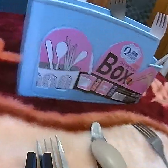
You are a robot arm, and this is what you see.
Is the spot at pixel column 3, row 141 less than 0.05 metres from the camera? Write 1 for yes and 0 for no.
0
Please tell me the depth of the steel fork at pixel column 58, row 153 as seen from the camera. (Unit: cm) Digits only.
12.8
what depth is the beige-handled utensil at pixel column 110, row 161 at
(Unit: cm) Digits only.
13.5
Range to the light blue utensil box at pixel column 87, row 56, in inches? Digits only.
6.6
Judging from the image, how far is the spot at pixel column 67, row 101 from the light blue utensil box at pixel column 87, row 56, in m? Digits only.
0.059
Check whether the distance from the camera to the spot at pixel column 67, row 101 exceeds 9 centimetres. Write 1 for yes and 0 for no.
1
